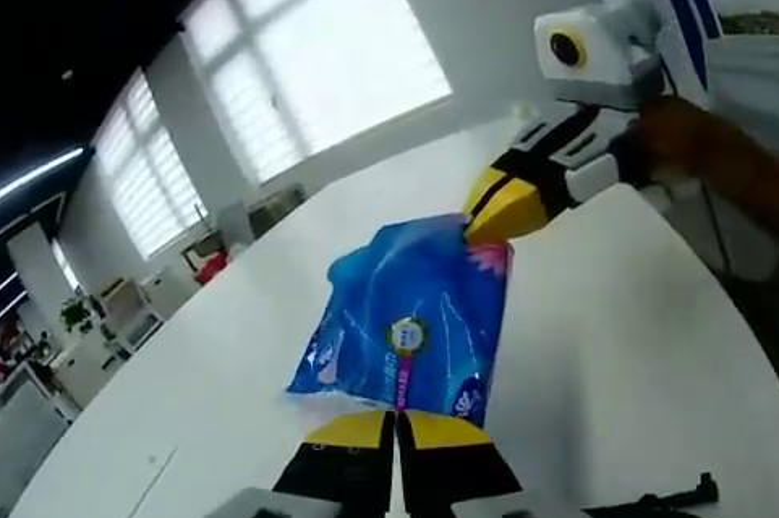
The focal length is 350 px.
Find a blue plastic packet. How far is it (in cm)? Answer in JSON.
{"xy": [405, 335], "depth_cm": 15.2}
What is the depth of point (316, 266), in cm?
65.9
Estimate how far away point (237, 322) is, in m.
0.571
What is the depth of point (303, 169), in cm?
241.3
